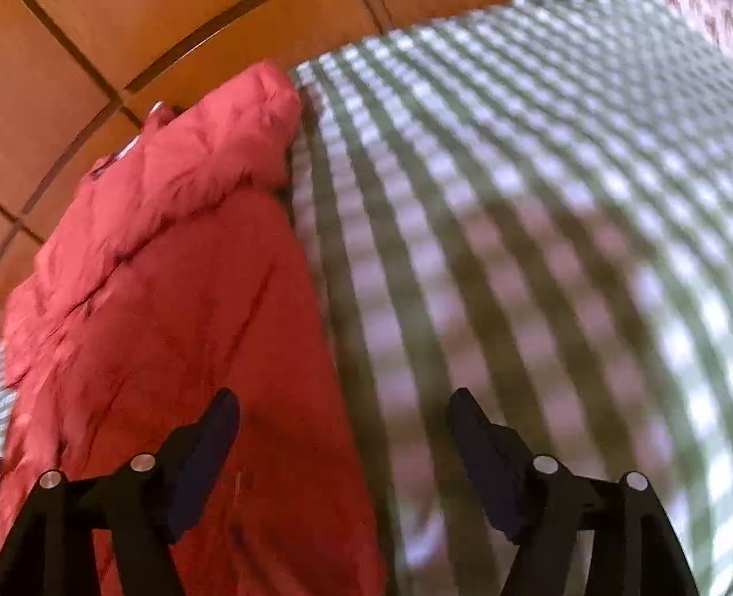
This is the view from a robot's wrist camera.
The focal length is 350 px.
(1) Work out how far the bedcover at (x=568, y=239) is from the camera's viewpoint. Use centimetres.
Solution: Its depth is about 13.2 centimetres.
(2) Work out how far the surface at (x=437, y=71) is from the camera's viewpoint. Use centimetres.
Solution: Its depth is about 25.4 centimetres.
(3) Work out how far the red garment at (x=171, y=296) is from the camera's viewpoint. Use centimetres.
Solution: Its depth is about 17.9 centimetres.
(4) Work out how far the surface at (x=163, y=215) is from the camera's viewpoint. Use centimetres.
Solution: Its depth is about 20.7 centimetres.
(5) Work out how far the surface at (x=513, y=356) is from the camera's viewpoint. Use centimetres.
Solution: Its depth is about 11.7 centimetres.
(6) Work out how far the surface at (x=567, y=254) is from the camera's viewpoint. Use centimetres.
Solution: Its depth is about 12.9 centimetres.
